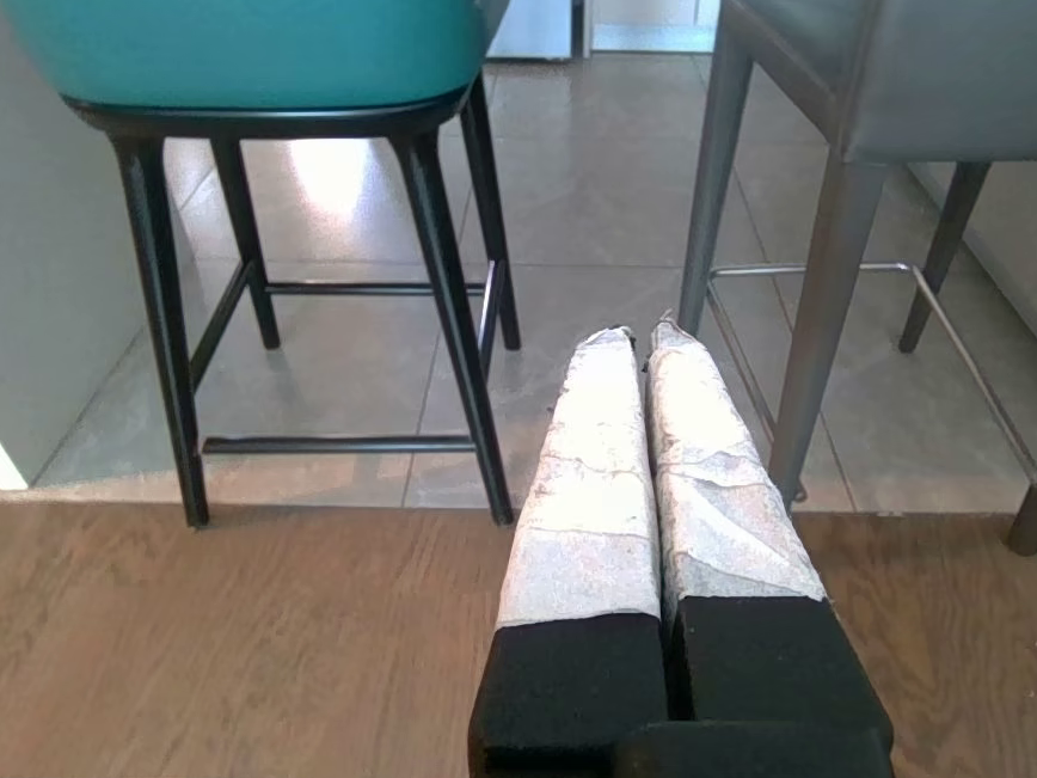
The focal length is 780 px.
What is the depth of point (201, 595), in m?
0.919
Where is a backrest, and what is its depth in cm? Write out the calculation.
Pixel: (152, 28)
Edges: (18, 30), (482, 30)
Apparent size = 482 − 18 = 464 px
True size ≈ 35.8 cm
Distance from the camera = focal length × true size / apparent size = 780 × 35.8 / 464 = 60.2 cm
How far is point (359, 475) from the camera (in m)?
1.075
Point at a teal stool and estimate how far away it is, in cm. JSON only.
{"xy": [221, 46], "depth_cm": 59.4}
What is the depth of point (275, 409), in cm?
117.0
